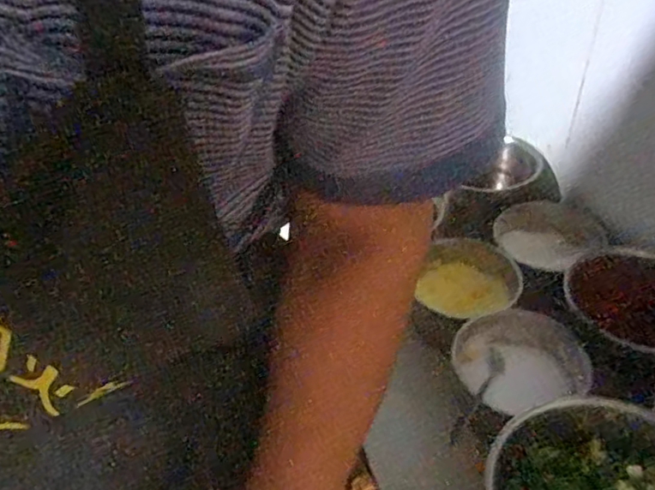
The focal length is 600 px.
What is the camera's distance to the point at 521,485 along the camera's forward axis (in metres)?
0.47

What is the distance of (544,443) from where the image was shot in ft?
1.58

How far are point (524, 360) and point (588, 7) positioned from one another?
37.3 centimetres

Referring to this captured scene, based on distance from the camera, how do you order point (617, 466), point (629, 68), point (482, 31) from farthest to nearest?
1. point (629, 68)
2. point (617, 466)
3. point (482, 31)

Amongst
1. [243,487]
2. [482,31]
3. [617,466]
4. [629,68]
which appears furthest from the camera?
[629,68]

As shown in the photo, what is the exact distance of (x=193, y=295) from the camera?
12.91 inches

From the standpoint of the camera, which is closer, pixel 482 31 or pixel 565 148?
pixel 482 31

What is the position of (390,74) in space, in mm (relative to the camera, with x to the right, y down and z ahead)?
(28, -75, 264)

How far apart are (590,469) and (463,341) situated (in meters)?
0.17

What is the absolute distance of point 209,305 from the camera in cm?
33.5

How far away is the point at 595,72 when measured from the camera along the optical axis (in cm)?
64.7

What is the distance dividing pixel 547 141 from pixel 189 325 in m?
0.55

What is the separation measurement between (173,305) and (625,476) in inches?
14.29

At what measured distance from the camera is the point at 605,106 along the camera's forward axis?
0.65 metres

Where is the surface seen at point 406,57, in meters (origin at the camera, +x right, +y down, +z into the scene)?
(0.034, -0.081, 0.260)

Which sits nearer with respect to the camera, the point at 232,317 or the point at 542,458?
the point at 232,317

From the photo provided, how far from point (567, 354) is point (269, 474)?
1.057ft

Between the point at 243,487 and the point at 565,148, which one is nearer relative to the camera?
the point at 243,487

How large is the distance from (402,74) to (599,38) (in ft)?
1.51

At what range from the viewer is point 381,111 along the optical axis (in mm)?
282

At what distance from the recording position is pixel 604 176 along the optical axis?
2.231 ft

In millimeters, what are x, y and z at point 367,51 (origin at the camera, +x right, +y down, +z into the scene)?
(17, -80, 250)

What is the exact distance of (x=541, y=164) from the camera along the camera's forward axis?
0.74 meters
